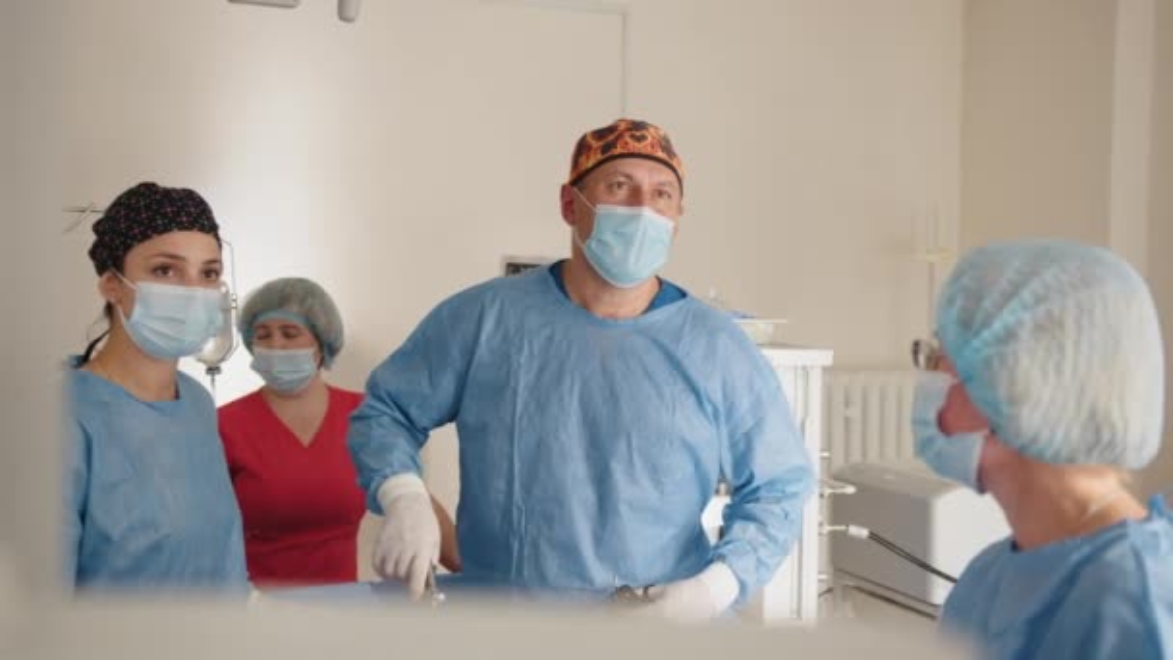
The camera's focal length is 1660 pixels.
The blue surgical gown near x=591, y=439 lies at roughly 2.28 m from the camera.
Of the surgeon's blue face mask near x=936, y=440 and the surgeon's white latex glove near x=408, y=533, nearest the camera position is the surgeon's blue face mask.
In the real scene, the blue surgical cap near x=1058, y=350 and the surgeon's patterned surgical cap near x=147, y=220 are separated by 1.30 m, point to point.
To fit around the blue surgical cap near x=1058, y=350, the fingers should spread 0.28 m.
